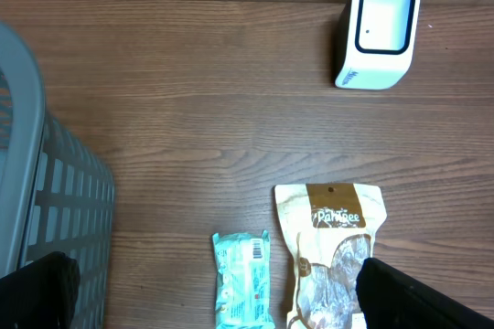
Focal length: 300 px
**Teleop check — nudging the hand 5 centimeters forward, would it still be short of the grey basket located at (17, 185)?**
Yes

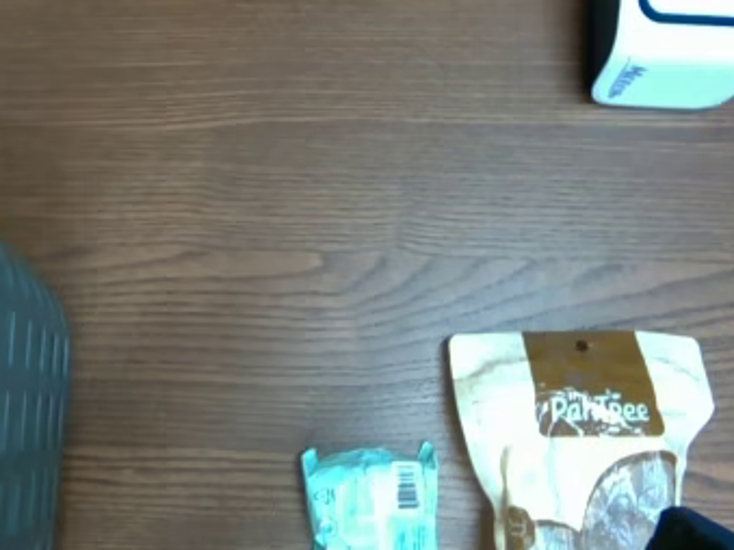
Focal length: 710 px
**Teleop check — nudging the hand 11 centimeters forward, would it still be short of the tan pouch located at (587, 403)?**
Yes

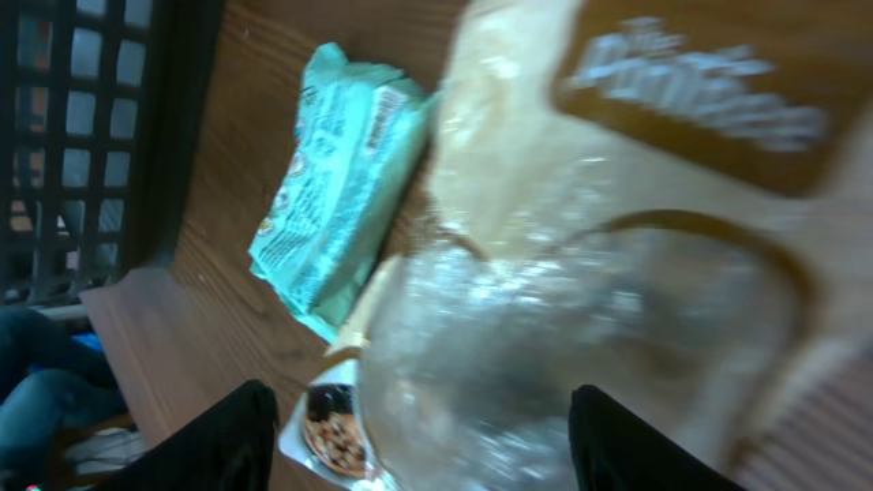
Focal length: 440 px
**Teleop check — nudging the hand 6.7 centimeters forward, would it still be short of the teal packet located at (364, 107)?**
Yes

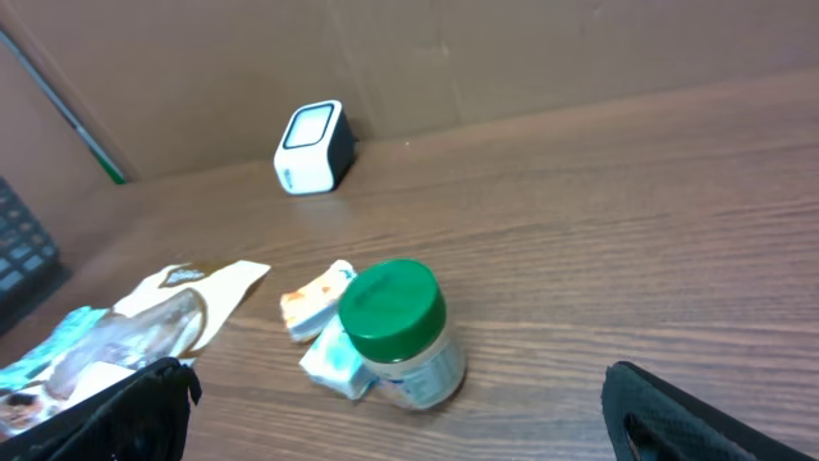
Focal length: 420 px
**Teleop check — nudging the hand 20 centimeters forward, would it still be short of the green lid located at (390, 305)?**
No

